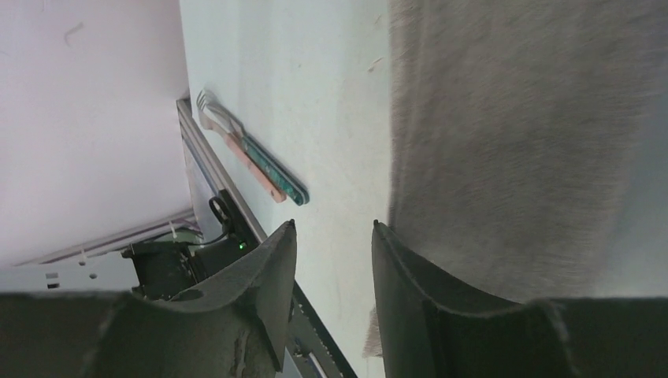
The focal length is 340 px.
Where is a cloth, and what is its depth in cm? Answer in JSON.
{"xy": [525, 75], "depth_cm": 11.1}
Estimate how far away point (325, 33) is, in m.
0.194
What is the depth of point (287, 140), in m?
0.274
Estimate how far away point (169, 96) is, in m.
0.567
